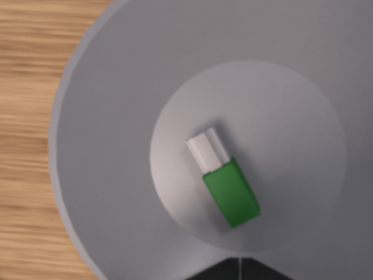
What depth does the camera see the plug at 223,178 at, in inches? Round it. around 5in
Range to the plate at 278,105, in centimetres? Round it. around 14cm
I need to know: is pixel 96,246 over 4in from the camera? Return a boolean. true
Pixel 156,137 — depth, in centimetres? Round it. around 15cm
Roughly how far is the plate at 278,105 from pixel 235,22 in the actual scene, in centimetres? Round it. around 3cm
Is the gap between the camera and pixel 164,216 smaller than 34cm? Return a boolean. true
